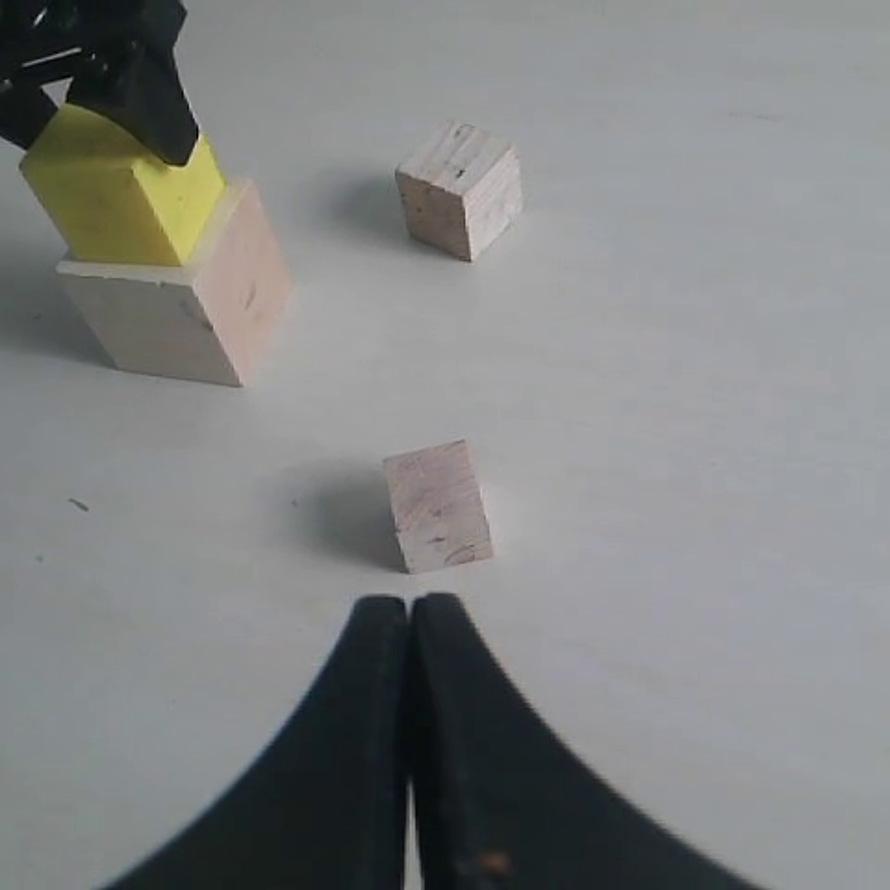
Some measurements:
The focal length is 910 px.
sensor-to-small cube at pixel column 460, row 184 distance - 49 cm.
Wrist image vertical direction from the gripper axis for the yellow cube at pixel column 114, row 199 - Up.
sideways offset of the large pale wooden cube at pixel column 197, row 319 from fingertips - Left by 10 cm.
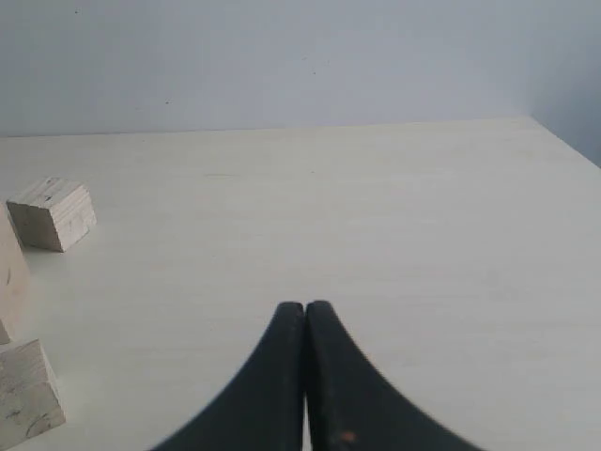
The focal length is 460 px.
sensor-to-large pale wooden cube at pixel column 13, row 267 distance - 38 cm.
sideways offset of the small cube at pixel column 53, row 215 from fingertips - Left by 22 cm.
